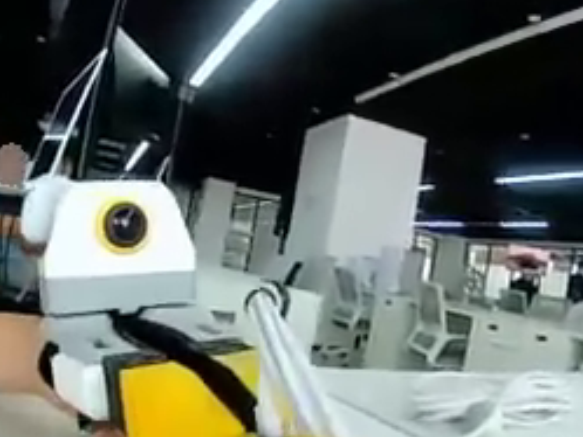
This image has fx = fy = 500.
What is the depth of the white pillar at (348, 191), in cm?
553.4
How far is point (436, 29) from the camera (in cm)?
343.0
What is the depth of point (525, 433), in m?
0.446
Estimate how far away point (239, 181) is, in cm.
619.7
